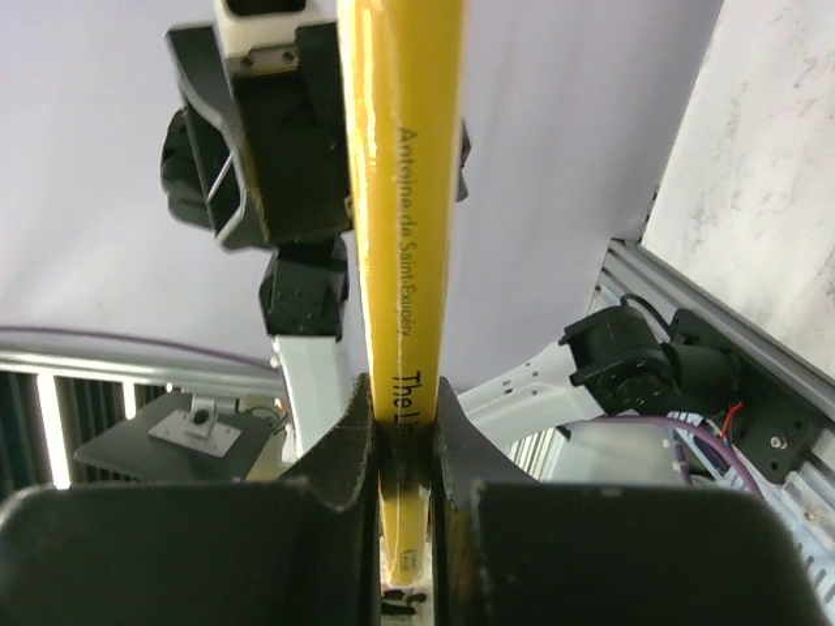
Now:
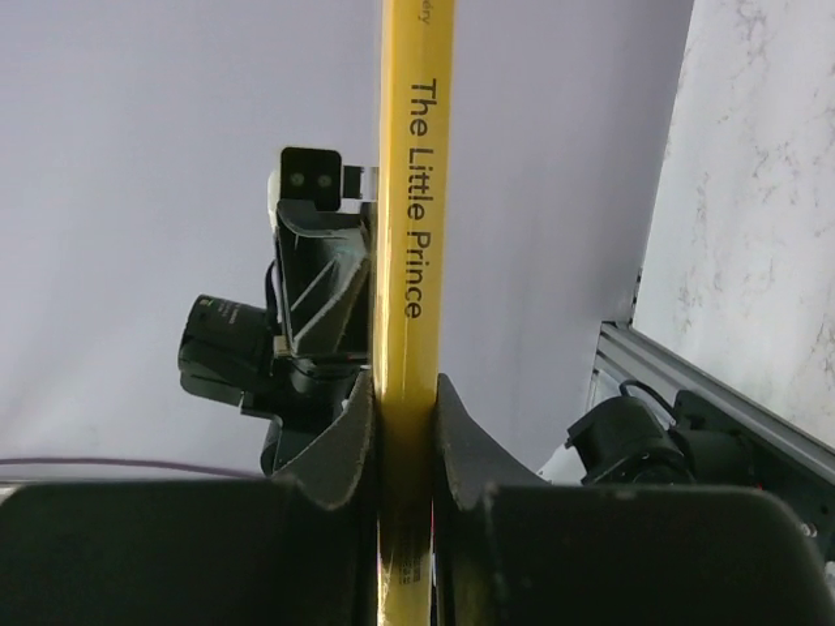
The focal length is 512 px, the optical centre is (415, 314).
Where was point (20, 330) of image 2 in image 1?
[25, 201]
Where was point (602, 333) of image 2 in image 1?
[609, 250]
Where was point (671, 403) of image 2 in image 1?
[668, 321]
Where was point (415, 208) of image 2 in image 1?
moved
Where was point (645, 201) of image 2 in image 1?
[674, 113]
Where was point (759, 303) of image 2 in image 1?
[774, 223]
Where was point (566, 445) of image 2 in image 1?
[560, 342]
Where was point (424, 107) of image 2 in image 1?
moved
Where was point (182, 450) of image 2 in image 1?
[186, 332]
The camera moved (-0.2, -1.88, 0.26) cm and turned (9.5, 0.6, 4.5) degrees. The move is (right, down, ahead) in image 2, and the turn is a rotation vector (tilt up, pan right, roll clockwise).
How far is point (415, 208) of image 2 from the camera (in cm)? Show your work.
Same point in image 1: it moved, so can't triangulate
Depth: about 10.8 cm
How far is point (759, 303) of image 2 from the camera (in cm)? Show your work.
Same point in image 1: (774, 223)
Lens distortion: small
With the camera's turn undone = (774, 223) rotated by (-9.5, -0.6, -4.5) degrees = (754, 282)
Parallax in y = 282 - 303 = -21 px
Pixels from centre = 282 - 314 = -32 px
Depth = (focal length * move down - pixels from centre * move ahead) / parallax = (512 * (-1.88) - (-32) * 0.26) / (-21) = (-962.56 - (-8.32)) / (-21) = -954.24 / (-21) = 45.4 cm
